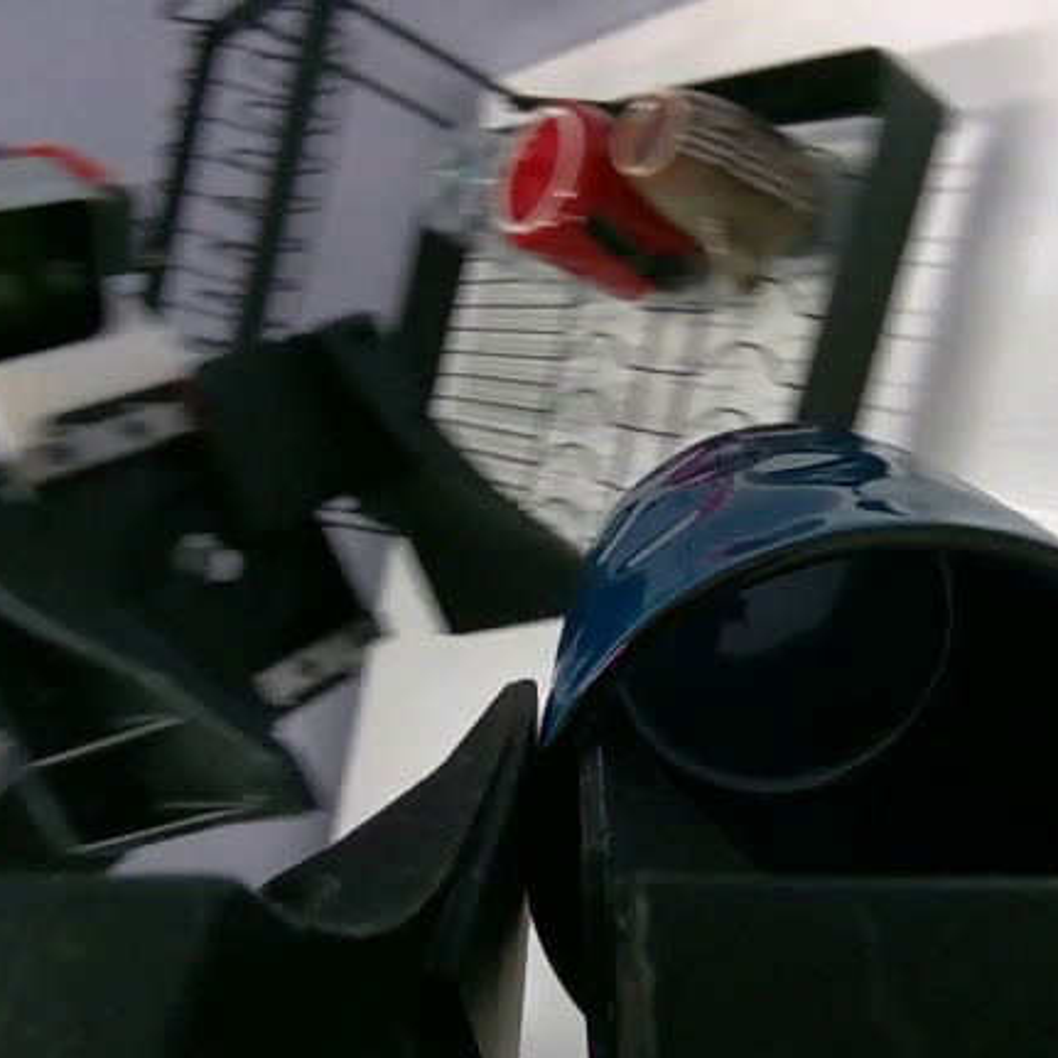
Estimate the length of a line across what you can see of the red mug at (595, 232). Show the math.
Real span ≈ 11.0 cm
Edge pixels: (523, 129), (640, 296)
Span in pixels = √((640 - 523)² + (296 - 129)²) = 204 px
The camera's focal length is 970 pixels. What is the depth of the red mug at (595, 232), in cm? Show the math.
Depth = focal length · real span / span in pixels = 970 · 11.0 / 204 = 52.3 cm
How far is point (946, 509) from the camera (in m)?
0.118
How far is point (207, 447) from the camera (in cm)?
26.0
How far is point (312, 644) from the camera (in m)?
0.280
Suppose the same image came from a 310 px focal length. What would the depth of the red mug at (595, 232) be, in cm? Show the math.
Depth = focal length · real span / span in pixels = 310 · 11.0 / 204 = 16.7 cm
